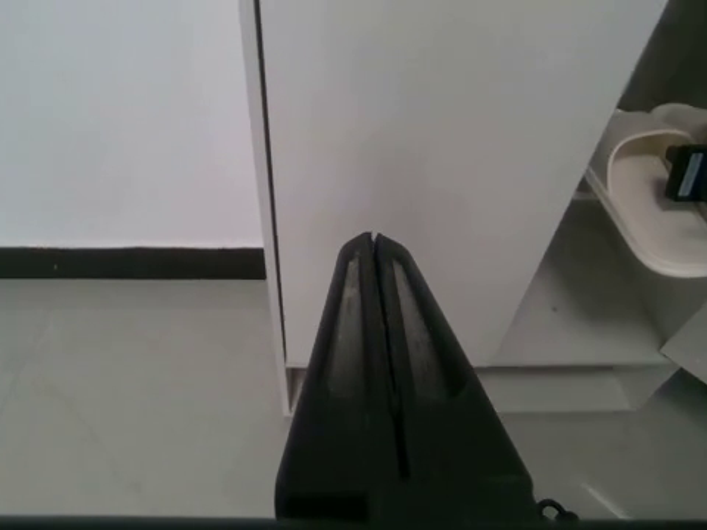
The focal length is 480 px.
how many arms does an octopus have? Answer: eight
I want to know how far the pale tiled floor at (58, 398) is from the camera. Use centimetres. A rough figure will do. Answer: roughly 52 cm
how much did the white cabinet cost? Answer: can't tell from the photo
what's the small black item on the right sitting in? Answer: a cream-coloured tray or bin
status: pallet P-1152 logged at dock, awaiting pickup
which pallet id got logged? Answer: The logged pallet is P-1152.
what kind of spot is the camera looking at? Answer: It's indoors, with a smooth pale floor and a white wall.
